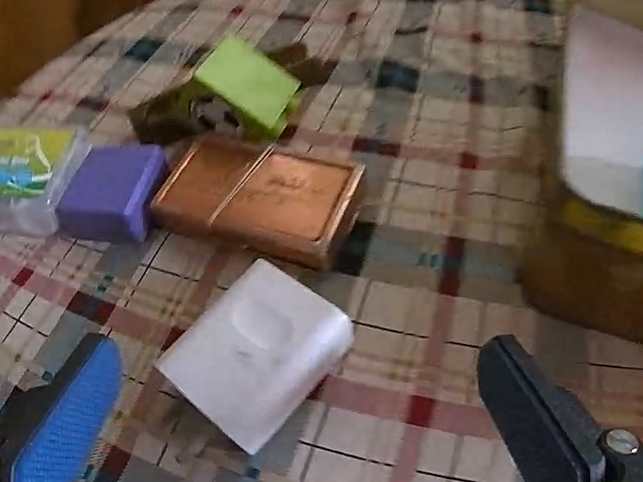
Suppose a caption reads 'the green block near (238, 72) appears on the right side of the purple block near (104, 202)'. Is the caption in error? no
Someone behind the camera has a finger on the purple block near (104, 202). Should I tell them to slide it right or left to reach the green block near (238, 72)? right
